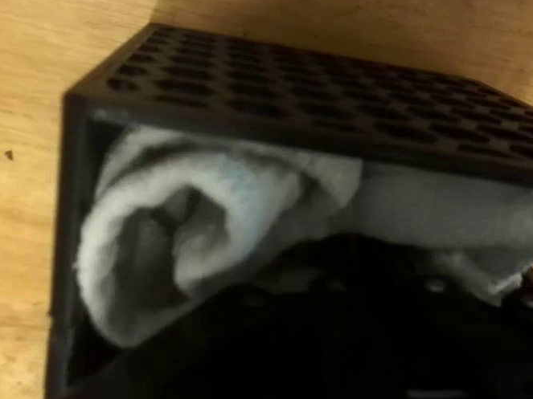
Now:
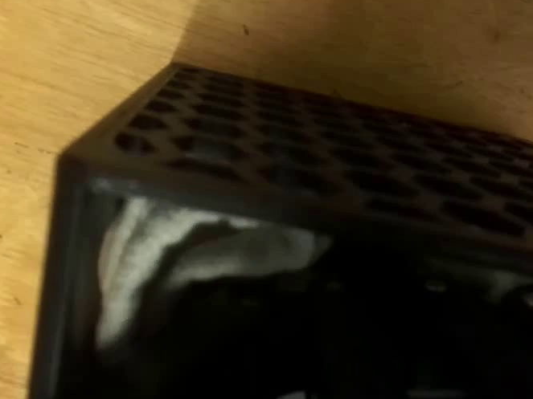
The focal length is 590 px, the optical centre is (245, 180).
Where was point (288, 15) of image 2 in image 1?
out of view
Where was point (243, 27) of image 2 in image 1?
out of view
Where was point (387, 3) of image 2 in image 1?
out of view
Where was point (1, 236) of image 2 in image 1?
out of view
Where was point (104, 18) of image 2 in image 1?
out of view
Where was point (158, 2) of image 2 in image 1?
out of view
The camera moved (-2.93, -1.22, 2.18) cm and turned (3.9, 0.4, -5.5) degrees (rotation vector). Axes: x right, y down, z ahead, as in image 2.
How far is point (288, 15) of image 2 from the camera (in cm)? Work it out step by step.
Match in image 1: out of view, so can't triangulate
Depth by eye ~ 20.5 cm
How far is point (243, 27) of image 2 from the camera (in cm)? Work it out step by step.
Match in image 1: out of view, so can't triangulate
Depth by eye ~ 20.6 cm
